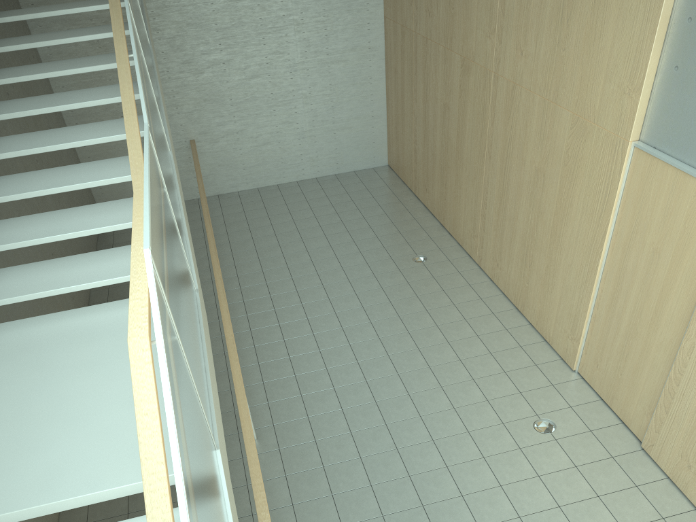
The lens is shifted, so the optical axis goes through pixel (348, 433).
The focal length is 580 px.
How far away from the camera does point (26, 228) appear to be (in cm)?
419

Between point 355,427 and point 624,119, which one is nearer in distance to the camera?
point 624,119

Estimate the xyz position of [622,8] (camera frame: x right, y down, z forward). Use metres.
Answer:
(1.82, -2.82, 3.82)

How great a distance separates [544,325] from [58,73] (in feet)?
16.4

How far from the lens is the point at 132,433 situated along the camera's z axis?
2951mm

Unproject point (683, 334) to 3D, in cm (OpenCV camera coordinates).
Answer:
(233, -69, 401)

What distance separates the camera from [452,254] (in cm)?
727

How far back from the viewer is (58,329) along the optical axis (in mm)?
3727

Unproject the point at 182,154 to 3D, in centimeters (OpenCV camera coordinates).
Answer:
(-251, -423, 875)

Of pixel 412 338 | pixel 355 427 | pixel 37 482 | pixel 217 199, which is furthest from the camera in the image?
pixel 217 199

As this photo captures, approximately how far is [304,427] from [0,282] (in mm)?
2543

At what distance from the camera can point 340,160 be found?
9.39 meters

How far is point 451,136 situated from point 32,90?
500 centimetres

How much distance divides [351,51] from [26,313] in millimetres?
6331

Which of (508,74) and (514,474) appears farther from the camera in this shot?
(508,74)

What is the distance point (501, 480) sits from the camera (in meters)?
4.58

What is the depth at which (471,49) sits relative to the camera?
5954mm

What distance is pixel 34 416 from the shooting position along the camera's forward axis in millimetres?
3110

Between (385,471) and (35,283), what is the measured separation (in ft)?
9.45

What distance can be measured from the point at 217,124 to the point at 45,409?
7060 mm

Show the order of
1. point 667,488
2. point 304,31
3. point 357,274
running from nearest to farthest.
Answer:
point 667,488 < point 357,274 < point 304,31

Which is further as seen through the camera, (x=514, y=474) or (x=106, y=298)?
(x=106, y=298)

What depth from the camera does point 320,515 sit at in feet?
14.7
